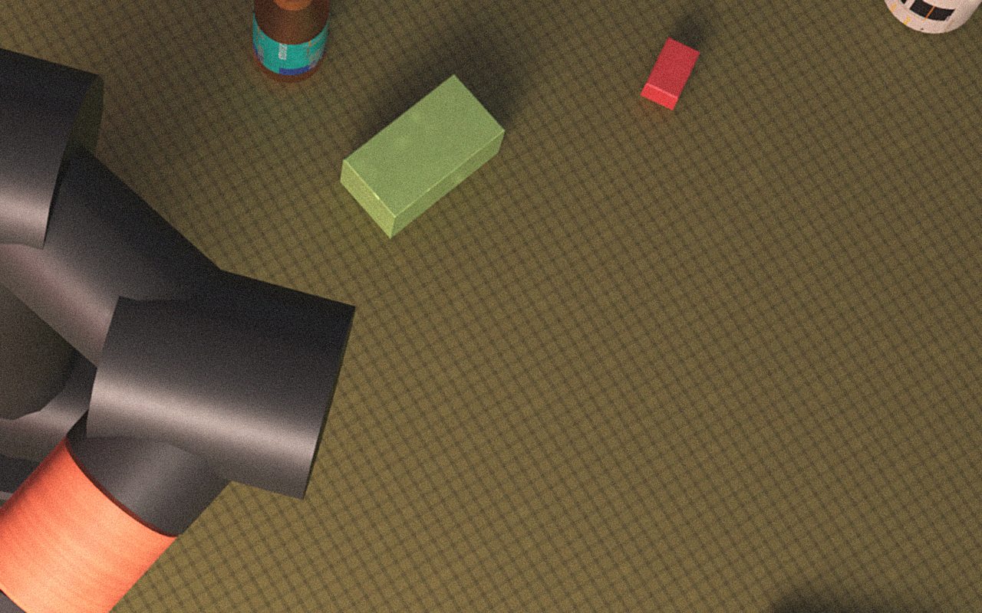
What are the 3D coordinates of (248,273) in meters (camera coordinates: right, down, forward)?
(-0.163, -0.022, 1.615)

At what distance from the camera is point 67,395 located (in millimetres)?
1425

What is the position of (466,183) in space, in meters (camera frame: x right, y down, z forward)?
(-0.017, -0.085, 1.650)

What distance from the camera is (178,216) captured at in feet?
5.318

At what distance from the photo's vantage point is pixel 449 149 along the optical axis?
1.606 metres

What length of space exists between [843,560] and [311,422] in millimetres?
607

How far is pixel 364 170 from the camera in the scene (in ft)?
5.235

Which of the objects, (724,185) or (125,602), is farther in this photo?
(724,185)

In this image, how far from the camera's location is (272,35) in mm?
1584

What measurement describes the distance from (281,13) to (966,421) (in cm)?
54.1

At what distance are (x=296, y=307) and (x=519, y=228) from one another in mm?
539

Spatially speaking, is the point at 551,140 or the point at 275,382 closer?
the point at 275,382

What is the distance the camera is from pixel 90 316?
1.106m

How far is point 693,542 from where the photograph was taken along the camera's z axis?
5.234 ft

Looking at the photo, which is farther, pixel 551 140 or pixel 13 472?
pixel 551 140

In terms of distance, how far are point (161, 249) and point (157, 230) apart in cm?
1.1

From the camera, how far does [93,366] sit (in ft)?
4.693

